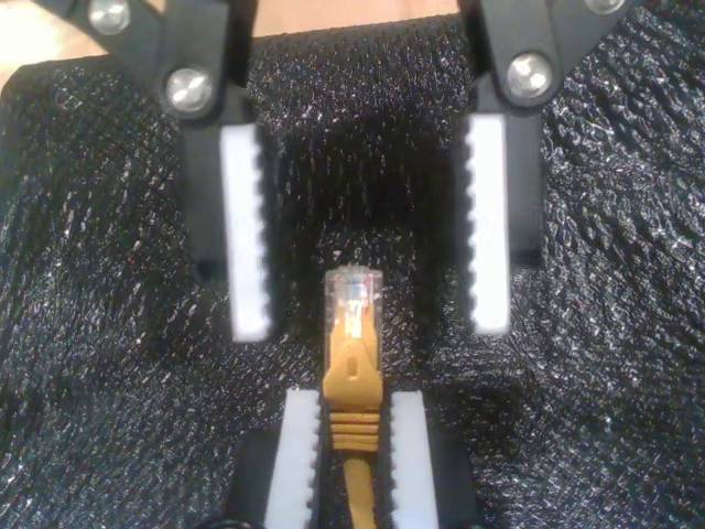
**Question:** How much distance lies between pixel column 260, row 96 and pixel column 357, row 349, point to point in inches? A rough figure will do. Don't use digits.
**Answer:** twelve inches

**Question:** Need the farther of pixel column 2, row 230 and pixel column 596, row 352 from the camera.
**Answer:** pixel column 2, row 230

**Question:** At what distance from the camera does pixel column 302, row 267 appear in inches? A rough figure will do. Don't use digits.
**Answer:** fifteen inches

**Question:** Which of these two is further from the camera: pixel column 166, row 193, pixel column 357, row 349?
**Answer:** pixel column 166, row 193

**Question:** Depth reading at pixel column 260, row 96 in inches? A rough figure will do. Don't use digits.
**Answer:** sixteen inches

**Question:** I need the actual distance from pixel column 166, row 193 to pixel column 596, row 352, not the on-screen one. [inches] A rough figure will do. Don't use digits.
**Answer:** ten inches

